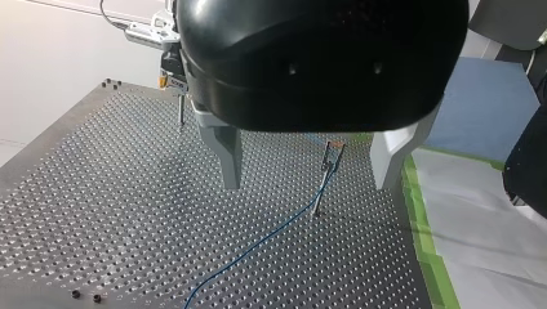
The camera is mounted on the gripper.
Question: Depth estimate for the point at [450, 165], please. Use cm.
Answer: 105.3 cm

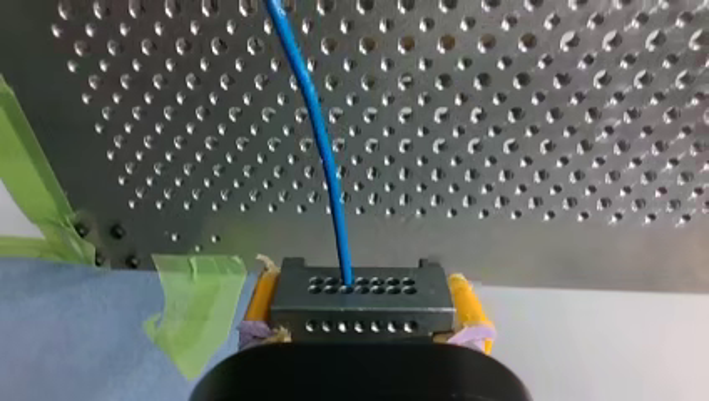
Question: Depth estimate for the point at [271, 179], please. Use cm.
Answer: 32.7 cm

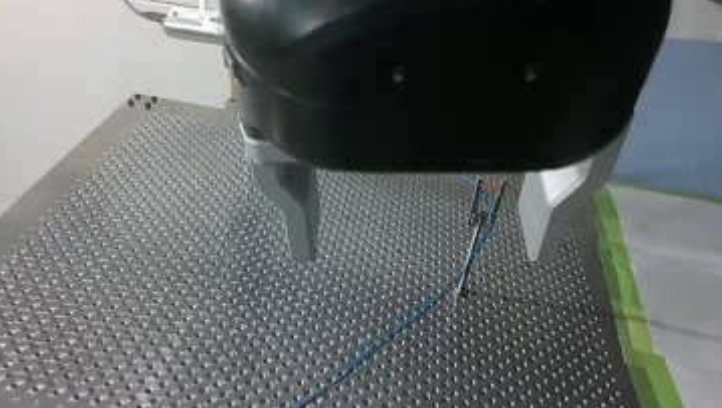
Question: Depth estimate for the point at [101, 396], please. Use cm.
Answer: 57.8 cm

